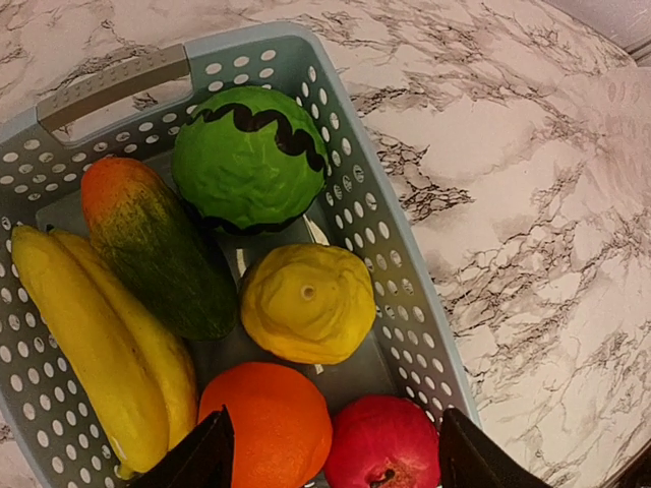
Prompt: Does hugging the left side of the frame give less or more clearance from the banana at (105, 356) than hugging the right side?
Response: less

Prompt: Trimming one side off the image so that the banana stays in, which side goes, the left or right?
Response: right

